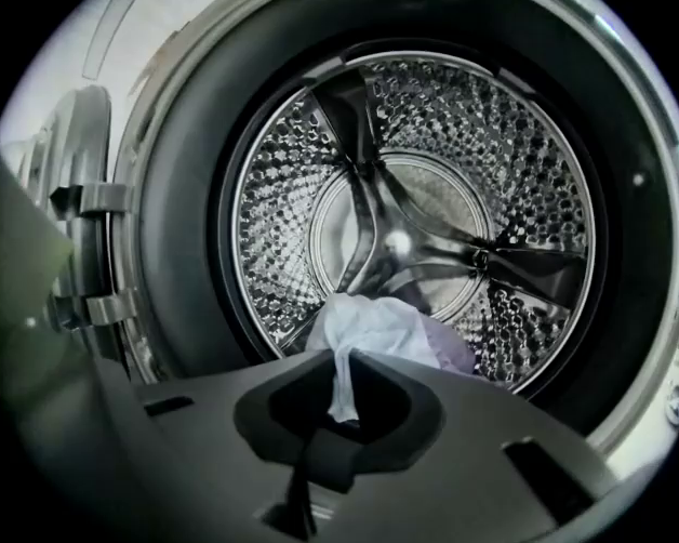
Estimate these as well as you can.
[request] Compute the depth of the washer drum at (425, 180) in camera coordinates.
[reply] 405 millimetres
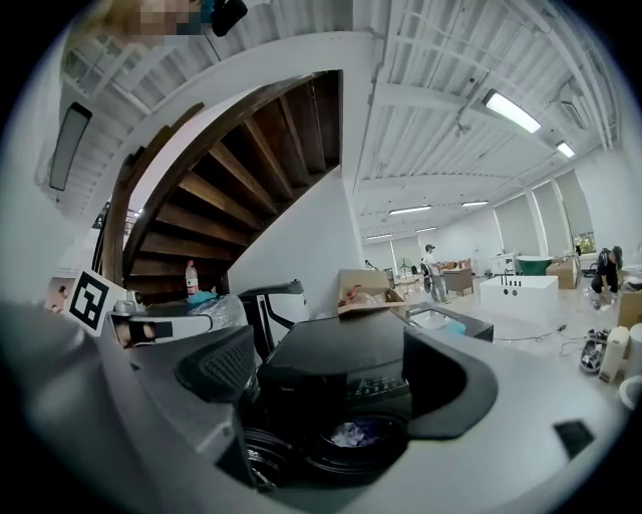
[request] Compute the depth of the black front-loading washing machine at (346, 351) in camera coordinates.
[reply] 466 millimetres
